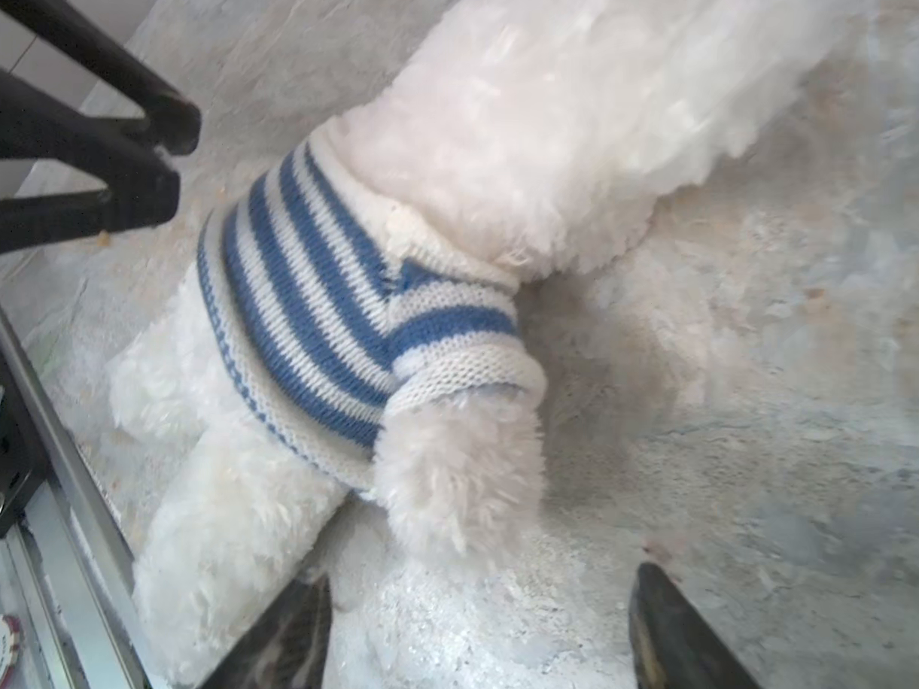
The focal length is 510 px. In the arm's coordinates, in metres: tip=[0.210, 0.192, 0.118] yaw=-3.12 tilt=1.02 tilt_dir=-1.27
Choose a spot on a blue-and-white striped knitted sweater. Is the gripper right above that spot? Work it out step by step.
Blue-and-white striped knitted sweater: pixel (361, 321)
Going straight down, the gripper lands at: (586, 592)
Offset right in the image ≈ -0.039 m
Offset up in the image ≈ 0.067 m
Image right, in the arm's axes = (cos(yaw), sin(yaw)) = (cos(-3.12), sin(-3.12)) = (-1.000, -0.022)
Image up, in the arm's axes = (-sin(yaw), cos(yaw)) = (0.022, -1.000)
Move = offset right · image right + offset up · image up = -0.039 · (-1.000, -0.022) + 0.067 · (0.022, -1.000) = (0.040, -0.066) m
Target = tip + move = (0.210, 0.192) + (0.040, -0.066) = (0.250, 0.126) m
Distance to move = √(0.040² + (-0.066)²) = 0.077 m
Lined up (within 0.02 m)? 0.077 ≥ 0.02, so no
